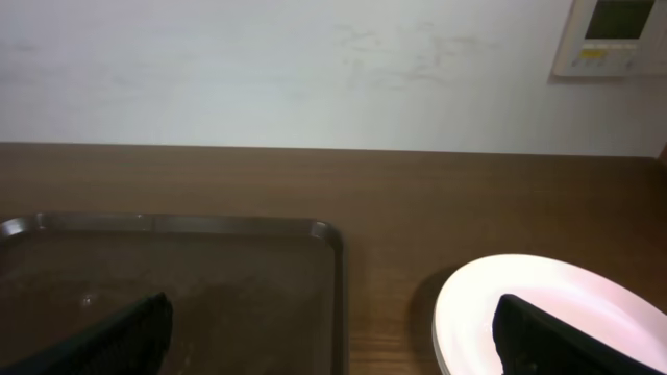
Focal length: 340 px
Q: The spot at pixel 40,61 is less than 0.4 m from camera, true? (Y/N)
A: N.
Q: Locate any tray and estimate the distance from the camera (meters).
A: 207,280, 0.335 m
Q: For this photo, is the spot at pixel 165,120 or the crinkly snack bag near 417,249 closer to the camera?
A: I don't see any crinkly snack bag in this image.
